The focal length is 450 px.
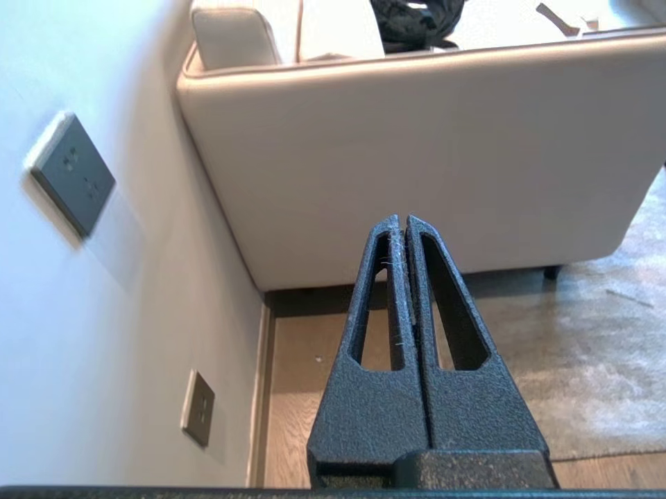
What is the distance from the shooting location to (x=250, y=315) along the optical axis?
101.0 cm

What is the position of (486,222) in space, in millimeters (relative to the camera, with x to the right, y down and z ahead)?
(312, -55, 900)

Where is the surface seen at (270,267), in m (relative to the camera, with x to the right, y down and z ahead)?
(-0.135, 0.041, 0.986)

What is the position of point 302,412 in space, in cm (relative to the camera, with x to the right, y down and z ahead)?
(-6.9, 36.9, 101.4)

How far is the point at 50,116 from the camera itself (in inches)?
16.34

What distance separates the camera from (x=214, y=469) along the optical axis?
719 mm

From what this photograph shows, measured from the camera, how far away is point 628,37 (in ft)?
2.113

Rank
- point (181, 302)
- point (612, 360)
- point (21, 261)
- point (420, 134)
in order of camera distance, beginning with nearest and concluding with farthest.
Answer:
point (21, 261), point (181, 302), point (420, 134), point (612, 360)

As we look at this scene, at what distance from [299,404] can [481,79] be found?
77.0 centimetres

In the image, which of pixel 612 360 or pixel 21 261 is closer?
pixel 21 261

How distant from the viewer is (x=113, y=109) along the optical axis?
0.522 m

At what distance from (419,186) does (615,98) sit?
346 millimetres

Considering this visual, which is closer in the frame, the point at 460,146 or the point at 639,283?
the point at 460,146

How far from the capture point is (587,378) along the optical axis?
3.194 ft

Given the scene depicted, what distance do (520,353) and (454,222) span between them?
1.259 feet

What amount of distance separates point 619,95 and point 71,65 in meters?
0.751

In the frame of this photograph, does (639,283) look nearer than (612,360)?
No

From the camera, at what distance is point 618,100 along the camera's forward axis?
69.6 centimetres

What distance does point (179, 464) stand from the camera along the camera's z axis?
60.2 centimetres

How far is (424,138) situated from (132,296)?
1.636 feet

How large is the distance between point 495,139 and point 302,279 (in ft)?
1.672

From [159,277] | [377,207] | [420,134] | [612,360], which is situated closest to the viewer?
[159,277]

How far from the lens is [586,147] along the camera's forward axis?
0.765 metres
